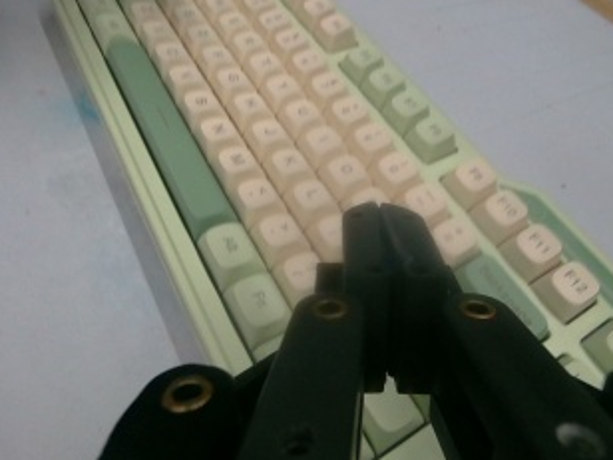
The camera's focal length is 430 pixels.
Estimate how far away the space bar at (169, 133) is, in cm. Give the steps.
Real span ≈ 1.8 cm
Endpoints: (147, 145), (187, 125)
Span in the image = √((187 - 147)² + (145 - 125)²) = 45 px
Distance from the camera = focal length · real span / span in the image = 430 · 1.8 / 45 = 17.2 cm
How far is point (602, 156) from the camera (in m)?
0.266
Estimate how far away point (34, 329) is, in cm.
15.2
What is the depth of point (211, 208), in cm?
16.1
